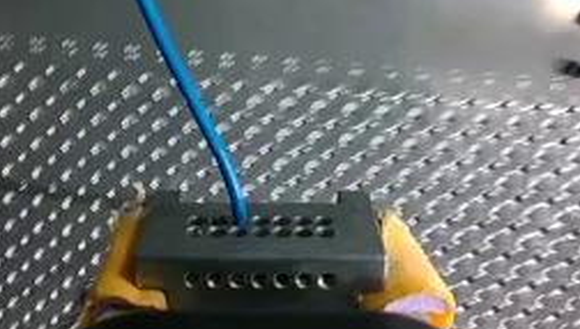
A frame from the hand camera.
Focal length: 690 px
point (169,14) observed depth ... 41.6 centimetres
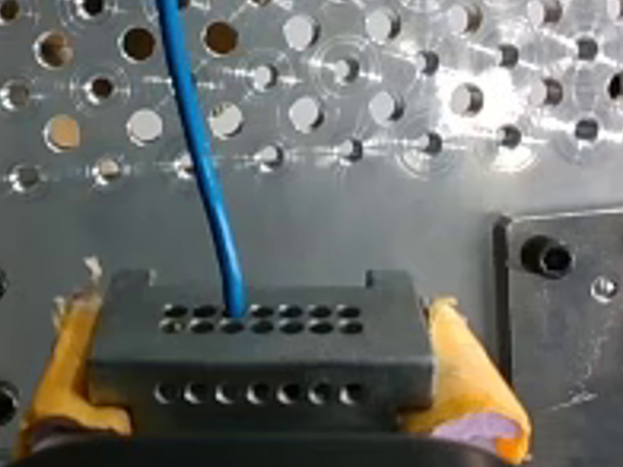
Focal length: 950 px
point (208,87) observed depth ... 23.0 centimetres
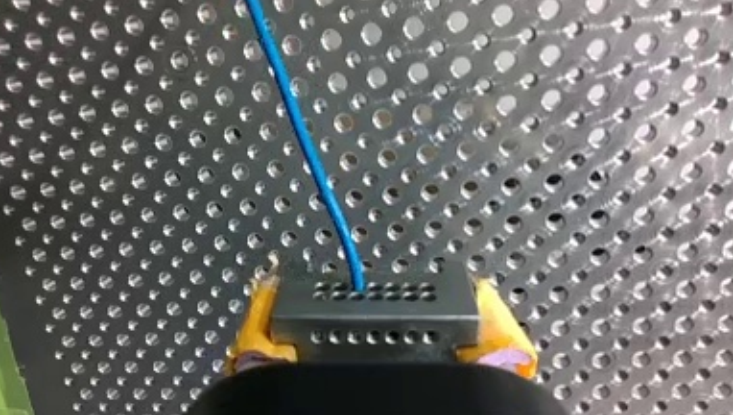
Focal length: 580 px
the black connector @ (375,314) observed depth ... 11.1 centimetres
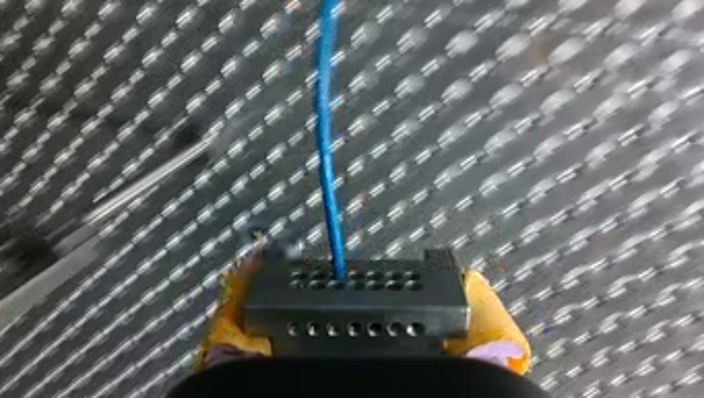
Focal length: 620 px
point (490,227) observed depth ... 28.1 centimetres
